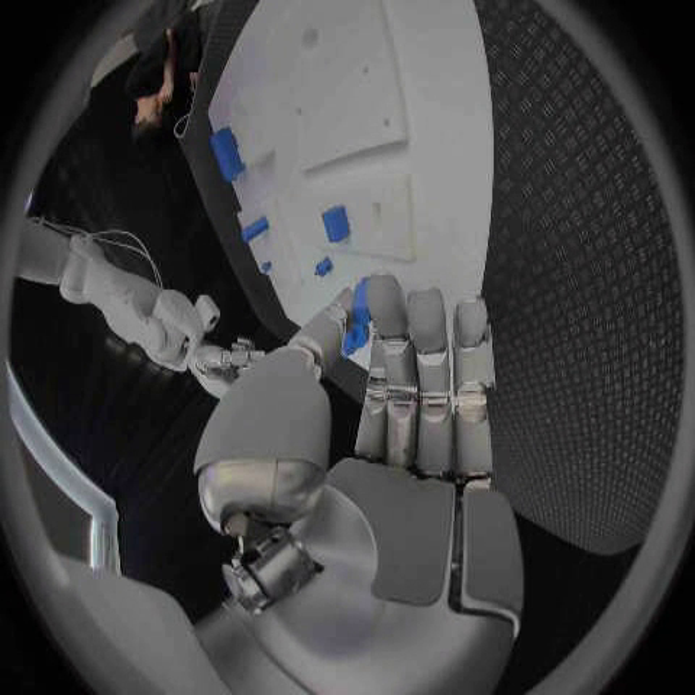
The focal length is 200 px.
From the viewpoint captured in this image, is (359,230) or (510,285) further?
(359,230)

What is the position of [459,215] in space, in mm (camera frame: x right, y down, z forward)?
(68, -67, 102)

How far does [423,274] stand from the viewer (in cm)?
14.6

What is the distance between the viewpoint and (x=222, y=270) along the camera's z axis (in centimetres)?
59.9

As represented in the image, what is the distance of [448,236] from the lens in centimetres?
11.5

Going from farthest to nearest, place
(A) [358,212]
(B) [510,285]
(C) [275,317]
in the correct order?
(C) [275,317]
(A) [358,212]
(B) [510,285]

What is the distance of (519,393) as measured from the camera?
13.5cm

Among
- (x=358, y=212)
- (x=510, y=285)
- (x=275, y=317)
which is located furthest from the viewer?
(x=275, y=317)

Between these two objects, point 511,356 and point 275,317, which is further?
point 275,317

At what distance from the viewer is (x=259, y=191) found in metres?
0.224

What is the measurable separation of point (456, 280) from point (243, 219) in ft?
1.074

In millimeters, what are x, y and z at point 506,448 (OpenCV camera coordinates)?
(183, 94, 178)

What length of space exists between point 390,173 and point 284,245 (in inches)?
6.75

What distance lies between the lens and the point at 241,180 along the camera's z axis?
0.239m

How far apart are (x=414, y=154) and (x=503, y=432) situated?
0.225 metres

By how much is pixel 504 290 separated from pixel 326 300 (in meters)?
0.215

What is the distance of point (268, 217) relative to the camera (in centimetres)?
22.8

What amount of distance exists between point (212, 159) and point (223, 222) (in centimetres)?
15.4

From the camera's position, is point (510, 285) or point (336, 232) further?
point (336, 232)

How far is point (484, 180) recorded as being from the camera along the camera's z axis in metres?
0.081

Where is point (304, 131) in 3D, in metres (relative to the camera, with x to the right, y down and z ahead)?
(-0.038, -0.144, 0.123)

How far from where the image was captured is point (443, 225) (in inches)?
4.44

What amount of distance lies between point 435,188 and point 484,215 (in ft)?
0.109
